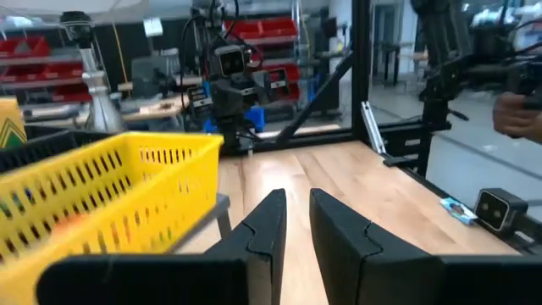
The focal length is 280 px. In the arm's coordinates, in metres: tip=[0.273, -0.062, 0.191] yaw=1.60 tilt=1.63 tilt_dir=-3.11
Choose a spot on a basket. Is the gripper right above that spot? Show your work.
Basket: pixel (129, 194)
Going straight down, the gripper lands: below the image
Error right in the image ≈ -0.087 m
Error up in the image ≈ 0.033 m
Image right, in the arm's axes = (cos(yaw), sin(yaw)) = (cos(1.60), sin(1.60)) = (-0.029, 1.000)
Image up, in the arm's axes = (-sin(yaw), cos(yaw)) = (-1.000, -0.029)
Move = error right × image right + error up × image up = -0.087 × (-0.029, 1.000) + 0.033 × (-1.000, -0.029) = (-0.030, -0.088) m
Goal = tip + move = (0.273, -0.062) + (-0.030, -0.088) = (0.243, -0.150) m
Length of the move = √((-0.030)² + (-0.088)²) = 0.093 m
Lined up (within 0.02 m)? 0.093 ≥ 0.02, so no
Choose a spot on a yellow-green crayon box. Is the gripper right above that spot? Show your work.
Yellow-green crayon box: pixel (12, 123)
Going straight down, the gripper lands: below the image
Error right in the image ≈ -0.277 m
Error up in the image ≈ 0.174 m
Image right, in the arm's axes = (cos(yaw), sin(yaw)) = (cos(1.60), sin(1.60)) = (-0.029, 1.000)
Image up, in the arm's axes = (-sin(yaw), cos(yaw)) = (-1.000, -0.029)
Move = error right × image right + error up × image up = -0.277 × (-0.029, 1.000) + 0.174 × (-1.000, -0.029) = (-0.166, -0.282) m
Goal = tip + move = (0.273, -0.062) + (-0.166, -0.282) = (0.107, -0.344) m
Length of the move = √((-0.166)² + (-0.282)²) = 0.327 m
Lined up (within 0.02 m)? 0.327 ≥ 0.02, so no
